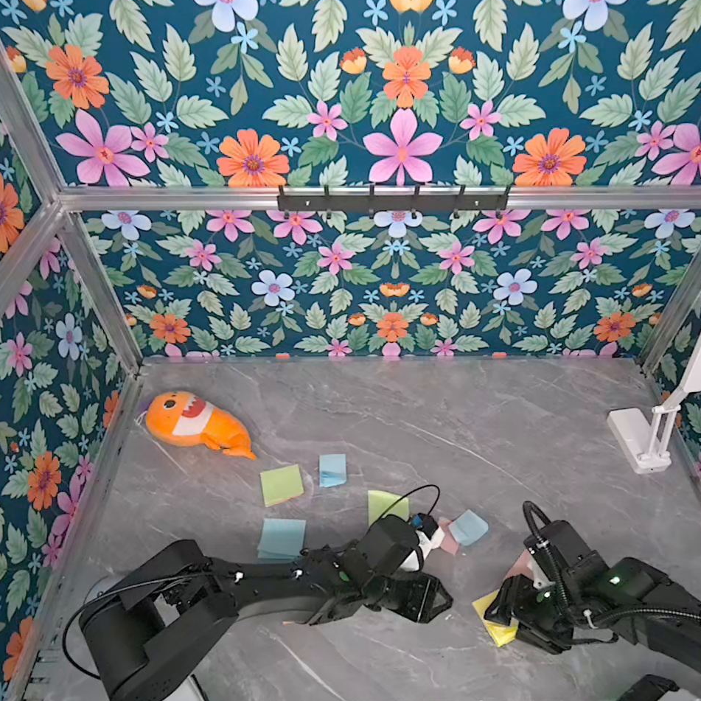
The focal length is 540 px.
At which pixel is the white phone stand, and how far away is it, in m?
(647, 442), 1.009 m
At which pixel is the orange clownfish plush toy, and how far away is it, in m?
(178, 417), 1.009 m
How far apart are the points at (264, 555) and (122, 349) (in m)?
0.61
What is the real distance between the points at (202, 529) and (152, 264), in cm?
53.0
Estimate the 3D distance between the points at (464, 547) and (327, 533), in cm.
24.3
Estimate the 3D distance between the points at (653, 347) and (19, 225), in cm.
126.9
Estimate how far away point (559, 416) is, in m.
1.13
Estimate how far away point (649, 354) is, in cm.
122.3
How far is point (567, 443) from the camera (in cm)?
108.7
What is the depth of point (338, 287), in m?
1.12
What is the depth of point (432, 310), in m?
1.17
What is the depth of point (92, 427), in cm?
111.1
